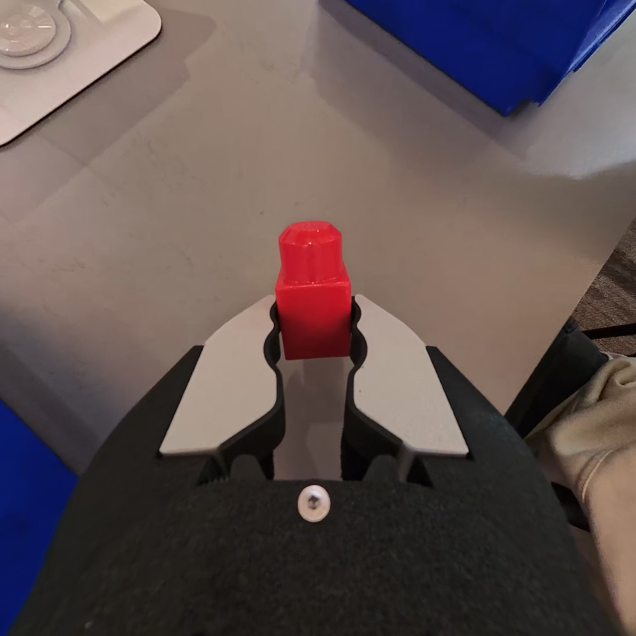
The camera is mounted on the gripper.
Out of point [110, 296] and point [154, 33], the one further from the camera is point [154, 33].
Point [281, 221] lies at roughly 241 millimetres from the camera.
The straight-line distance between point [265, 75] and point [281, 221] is 168 millimetres.
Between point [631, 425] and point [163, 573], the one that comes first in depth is point [163, 573].
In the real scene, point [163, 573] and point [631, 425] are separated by 461 millimetres, point to point.
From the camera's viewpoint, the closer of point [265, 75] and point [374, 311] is point [374, 311].
